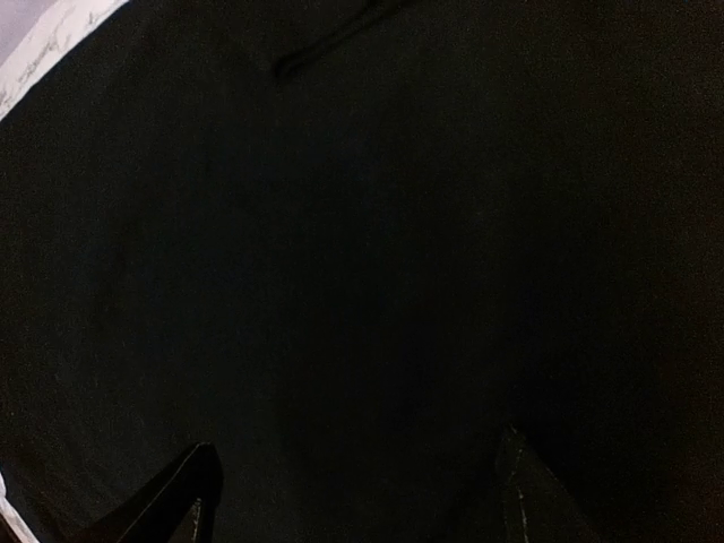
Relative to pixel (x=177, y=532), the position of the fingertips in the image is higher.
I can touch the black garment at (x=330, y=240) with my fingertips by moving 7 mm left, 44 mm up and 48 mm forward.
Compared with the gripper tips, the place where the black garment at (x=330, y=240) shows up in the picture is higher.
